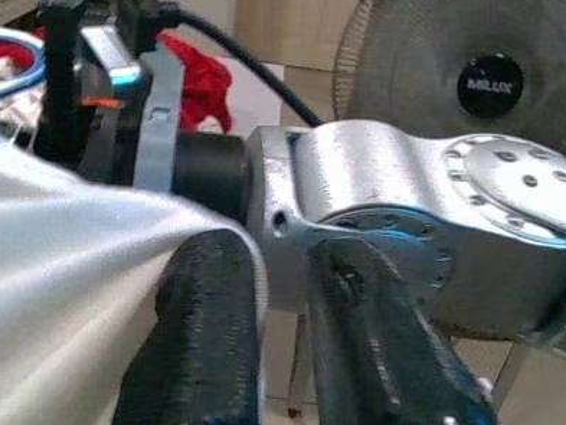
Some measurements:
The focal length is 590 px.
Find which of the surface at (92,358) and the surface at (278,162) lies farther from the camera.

the surface at (278,162)

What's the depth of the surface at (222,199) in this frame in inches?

6.9 in

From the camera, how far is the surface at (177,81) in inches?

7.3 in

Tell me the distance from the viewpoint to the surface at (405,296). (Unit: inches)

3.0 in

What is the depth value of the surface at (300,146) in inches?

7.3 in

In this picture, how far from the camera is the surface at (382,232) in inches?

6.6 in

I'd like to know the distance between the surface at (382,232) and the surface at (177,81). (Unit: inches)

3.1 in

